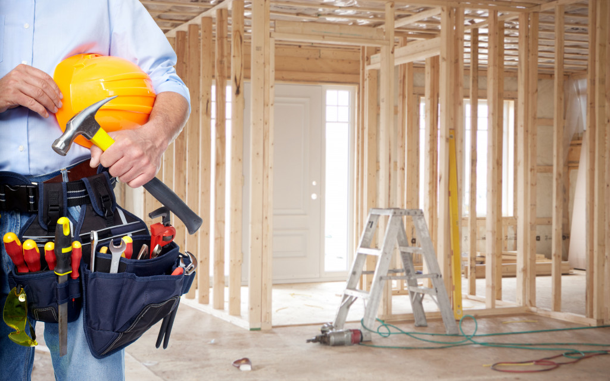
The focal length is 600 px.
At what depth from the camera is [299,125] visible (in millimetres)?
7504

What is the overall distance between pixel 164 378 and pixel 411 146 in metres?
4.57

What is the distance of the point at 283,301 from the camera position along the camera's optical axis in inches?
248

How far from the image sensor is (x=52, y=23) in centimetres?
108

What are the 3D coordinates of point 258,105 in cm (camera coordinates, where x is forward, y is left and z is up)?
(495, 38, 70)

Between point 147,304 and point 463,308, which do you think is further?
point 463,308

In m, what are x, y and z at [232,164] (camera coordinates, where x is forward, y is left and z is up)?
(5.22, 0.63, 0.23)

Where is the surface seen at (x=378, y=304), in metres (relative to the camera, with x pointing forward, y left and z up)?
(4.62, -0.57, -0.89)

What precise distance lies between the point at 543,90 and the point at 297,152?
179 inches

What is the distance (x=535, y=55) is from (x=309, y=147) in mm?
2917

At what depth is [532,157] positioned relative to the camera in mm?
5793

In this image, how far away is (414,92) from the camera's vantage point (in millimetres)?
8477

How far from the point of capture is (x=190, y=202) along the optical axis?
19.6 feet

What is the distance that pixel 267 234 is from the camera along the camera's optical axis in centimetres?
504

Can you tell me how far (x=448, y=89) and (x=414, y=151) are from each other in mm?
2802

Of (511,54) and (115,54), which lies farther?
(511,54)

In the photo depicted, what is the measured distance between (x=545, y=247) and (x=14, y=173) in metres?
9.47

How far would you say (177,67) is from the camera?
20.6 ft

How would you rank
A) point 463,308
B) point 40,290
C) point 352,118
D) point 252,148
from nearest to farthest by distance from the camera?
1. point 40,290
2. point 252,148
3. point 463,308
4. point 352,118

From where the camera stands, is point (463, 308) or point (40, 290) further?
point (463, 308)

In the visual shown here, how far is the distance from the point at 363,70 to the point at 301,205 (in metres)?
1.91

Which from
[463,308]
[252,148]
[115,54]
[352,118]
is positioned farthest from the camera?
[352,118]

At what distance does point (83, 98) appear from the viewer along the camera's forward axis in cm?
101
